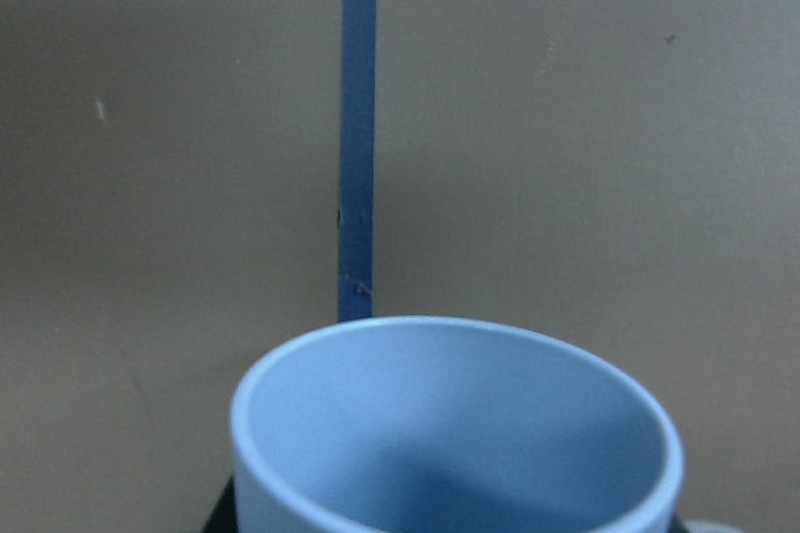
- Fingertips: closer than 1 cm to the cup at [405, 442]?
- no
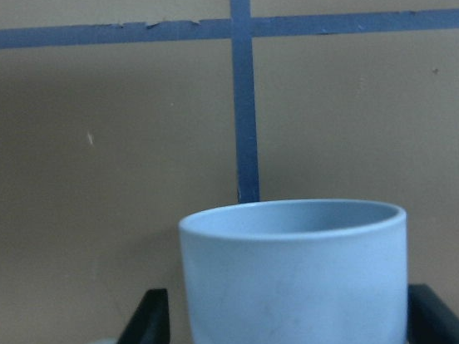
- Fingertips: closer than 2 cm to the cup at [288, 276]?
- no
